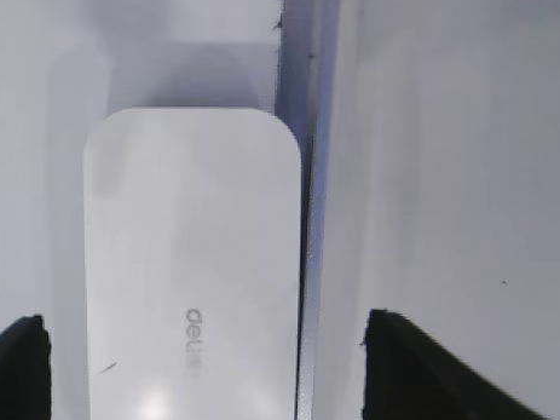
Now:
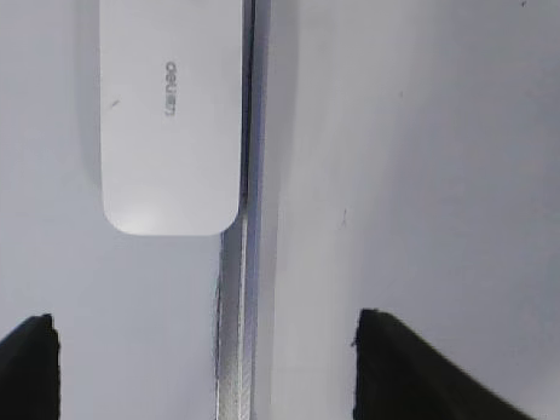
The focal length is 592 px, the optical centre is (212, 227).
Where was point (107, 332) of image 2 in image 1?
out of view
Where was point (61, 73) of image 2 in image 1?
[29, 276]
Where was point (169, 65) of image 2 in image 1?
[192, 314]
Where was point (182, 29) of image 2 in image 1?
[209, 260]
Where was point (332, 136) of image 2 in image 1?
hidden
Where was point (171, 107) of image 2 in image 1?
[194, 369]
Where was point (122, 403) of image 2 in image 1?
out of view
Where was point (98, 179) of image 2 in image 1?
[88, 416]
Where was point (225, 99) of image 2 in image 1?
[276, 356]
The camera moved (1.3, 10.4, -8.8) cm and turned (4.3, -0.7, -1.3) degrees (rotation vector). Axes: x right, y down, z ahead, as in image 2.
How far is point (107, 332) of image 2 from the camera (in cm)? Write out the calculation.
Match in image 1: out of view, so can't triangulate
Depth ≈ 29.9 cm
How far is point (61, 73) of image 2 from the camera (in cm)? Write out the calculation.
Match in image 1: (29, 276)
Lens distortion: small
Corrected for the turn = (29, 276) rotated by (-4.3, 0.7, 1.3) degrees = (34, 317)
Disparity in y = 317 - 73 = 244 px
Pixels from centre = 317 - 227 = 90 px
Depth = (focal length * move down - pixels from centre * move ahead) / disparity = (592 * 10.4 - 90 * (-8.8)) / 244 = (6156.8 - (-792)) / 244 = 6948.8 / 244 = 28.5 cm
